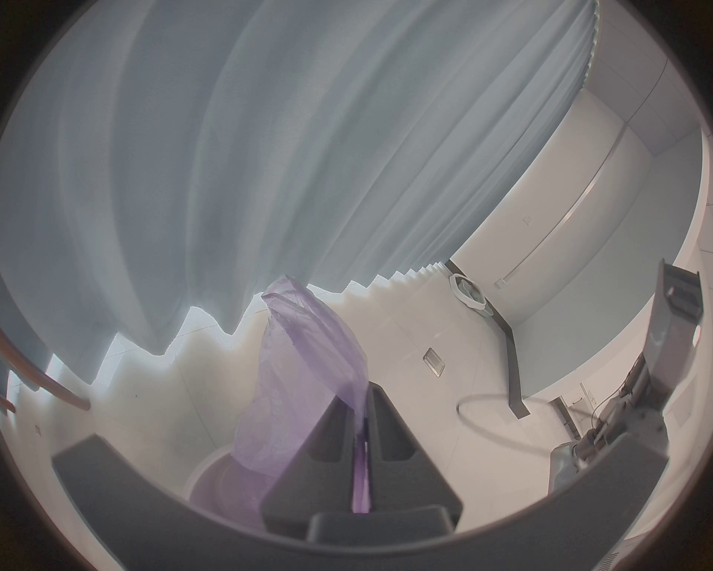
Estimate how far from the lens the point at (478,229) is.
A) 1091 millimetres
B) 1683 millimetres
B
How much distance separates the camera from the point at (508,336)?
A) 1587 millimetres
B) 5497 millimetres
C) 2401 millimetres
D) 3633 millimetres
A
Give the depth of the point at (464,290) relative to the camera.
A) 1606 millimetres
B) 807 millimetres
A
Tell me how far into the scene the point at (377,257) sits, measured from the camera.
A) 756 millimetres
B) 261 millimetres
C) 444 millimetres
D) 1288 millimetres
A
